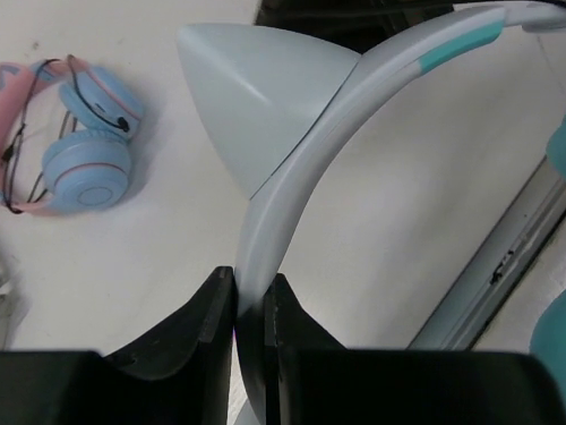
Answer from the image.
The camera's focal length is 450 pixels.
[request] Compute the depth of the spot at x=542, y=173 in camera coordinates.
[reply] The spot at x=542, y=173 sits about 40.7 cm away.
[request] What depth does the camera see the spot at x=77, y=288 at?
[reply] Looks like 45.5 cm.
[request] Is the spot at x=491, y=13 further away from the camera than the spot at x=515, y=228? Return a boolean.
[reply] false
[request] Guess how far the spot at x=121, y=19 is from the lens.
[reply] Roughly 52.8 cm from the viewpoint.
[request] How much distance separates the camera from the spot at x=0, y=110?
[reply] 49.8 cm from the camera.
